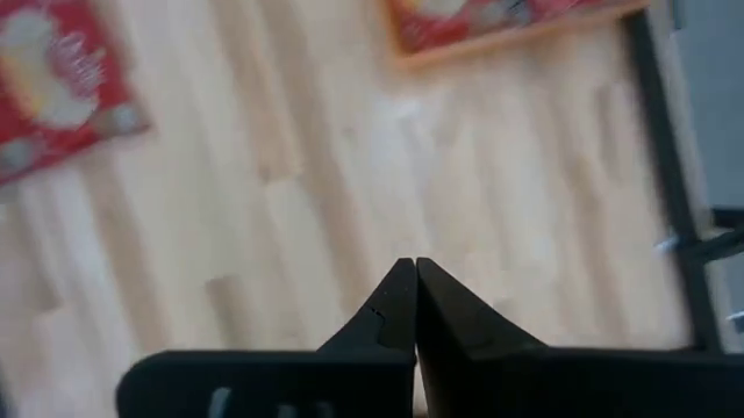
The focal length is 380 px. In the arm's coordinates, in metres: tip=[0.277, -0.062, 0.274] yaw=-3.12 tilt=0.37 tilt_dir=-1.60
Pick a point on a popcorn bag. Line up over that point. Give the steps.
Popcorn bag: pixel (68, 108)
Going straight down, the gripper lands at: (380, 233)
Offset right in the picture ≈ -0.297 m
Offset up in the picture ≈ 0.118 m
Picture right, in the arm's axes = (cos(yaw), sin(yaw)) = (cos(-3.12), sin(-3.12)) = (-1.000, -0.022)
Picture up, in the arm's axes = (-sin(yaw), cos(yaw)) = (0.022, -1.000)
Move = offset right × picture right + offset up × picture up = -0.297 × (-1.000, -0.022) + 0.118 × (0.022, -1.000) = (0.300, -0.111) m
Goal = tip + move = (0.277, -0.062) + (0.300, -0.111) = (0.577, -0.173) m
Distance to move = √(0.300² + (-0.111)²) = 0.320 m
Lined up to begin with (within 0.02 m)? 0.320 ≥ 0.02, so no
